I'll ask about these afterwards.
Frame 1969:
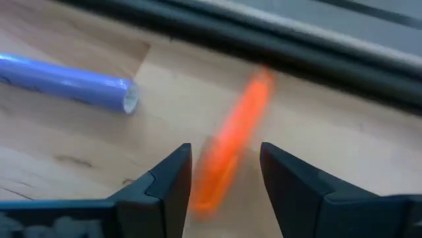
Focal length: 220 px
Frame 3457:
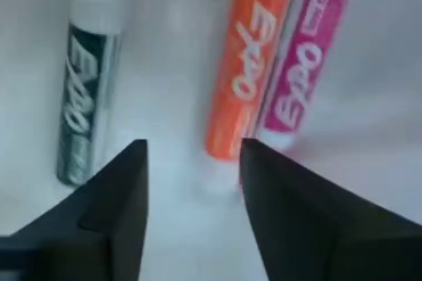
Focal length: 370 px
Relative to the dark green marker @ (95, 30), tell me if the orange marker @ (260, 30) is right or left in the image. Right.
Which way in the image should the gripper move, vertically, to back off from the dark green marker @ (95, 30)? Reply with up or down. Down.
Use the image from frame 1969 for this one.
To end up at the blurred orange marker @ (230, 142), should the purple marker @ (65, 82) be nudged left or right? Right.
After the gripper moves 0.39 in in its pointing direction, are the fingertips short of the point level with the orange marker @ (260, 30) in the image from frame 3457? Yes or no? Yes.
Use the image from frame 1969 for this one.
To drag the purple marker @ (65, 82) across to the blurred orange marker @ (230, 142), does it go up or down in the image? Down.
